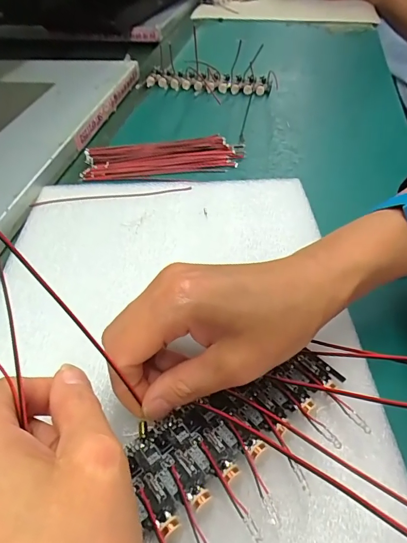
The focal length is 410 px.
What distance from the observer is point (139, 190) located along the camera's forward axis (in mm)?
341

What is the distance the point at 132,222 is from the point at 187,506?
200mm

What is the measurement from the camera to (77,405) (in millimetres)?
146

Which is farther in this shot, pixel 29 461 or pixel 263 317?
pixel 263 317

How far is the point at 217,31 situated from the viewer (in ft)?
2.553

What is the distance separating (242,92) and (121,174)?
229 millimetres

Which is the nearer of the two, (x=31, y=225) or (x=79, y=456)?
(x=79, y=456)

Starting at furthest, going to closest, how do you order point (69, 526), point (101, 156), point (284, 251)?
1. point (101, 156)
2. point (284, 251)
3. point (69, 526)

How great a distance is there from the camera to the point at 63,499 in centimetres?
11.2

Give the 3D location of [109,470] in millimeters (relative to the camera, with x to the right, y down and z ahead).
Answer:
(-28, 60, 123)

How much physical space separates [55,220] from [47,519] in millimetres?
240

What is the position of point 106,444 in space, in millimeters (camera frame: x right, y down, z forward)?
(-31, 55, 129)

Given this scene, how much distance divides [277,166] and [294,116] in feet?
0.446

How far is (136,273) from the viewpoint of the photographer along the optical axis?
270 millimetres

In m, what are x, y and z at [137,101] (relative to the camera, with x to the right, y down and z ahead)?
(-0.084, -0.215, 0.514)

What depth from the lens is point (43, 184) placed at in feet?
1.152

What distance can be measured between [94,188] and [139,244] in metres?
0.086

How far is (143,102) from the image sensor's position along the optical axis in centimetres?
50.9

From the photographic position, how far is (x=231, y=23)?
2.548 ft

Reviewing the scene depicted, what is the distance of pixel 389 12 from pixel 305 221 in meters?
0.823

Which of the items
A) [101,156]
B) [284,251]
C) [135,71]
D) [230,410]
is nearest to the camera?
[230,410]

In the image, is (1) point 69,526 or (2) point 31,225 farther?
(2) point 31,225

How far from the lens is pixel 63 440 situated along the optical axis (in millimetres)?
132
